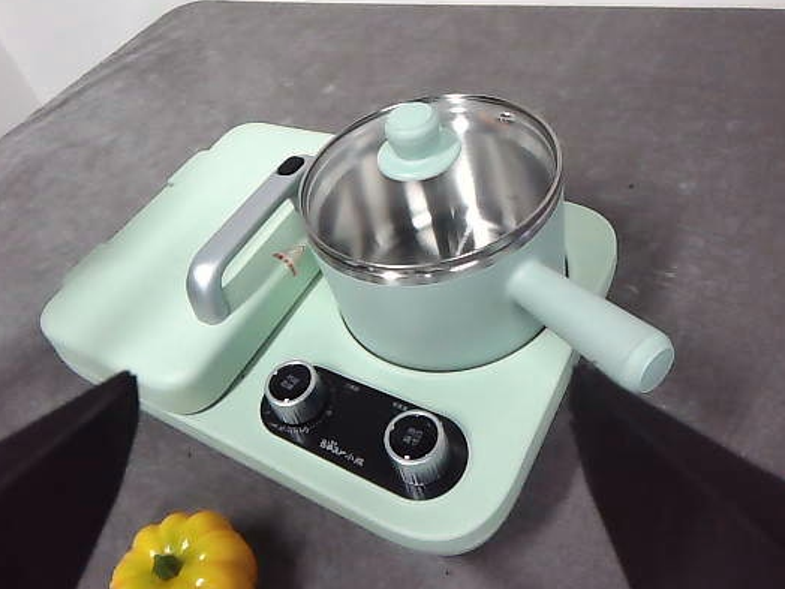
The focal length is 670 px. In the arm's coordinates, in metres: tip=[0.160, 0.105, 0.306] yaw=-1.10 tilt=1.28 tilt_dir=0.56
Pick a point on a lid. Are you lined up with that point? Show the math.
Lid: at (436, 185)
Going straight down, the gripper lands: below the picture
Gap right in the picture ≈ 0.012 m
Gap up in the picture ≈ 0.243 m
Picture right, in the arm's axes = (cos(yaw), sin(yaw)) = (cos(-1.10), sin(-1.10)) = (0.454, -0.891)
Picture up, in the arm's axes = (-sin(yaw), cos(yaw)) = (0.891, 0.454)
Move = gap right · picture right + gap up · picture up = 0.012 · (0.454, -0.891) + 0.243 · (0.891, 0.454) = (0.222, 0.100) m
New position = tip + move = (0.160, 0.105) + (0.222, 0.100) = (0.382, 0.205) m
Length of the move = √(0.222² + 0.100²) = 0.243 m
Lined up (within 0.02 m)? 0.243 ≥ 0.02, so no
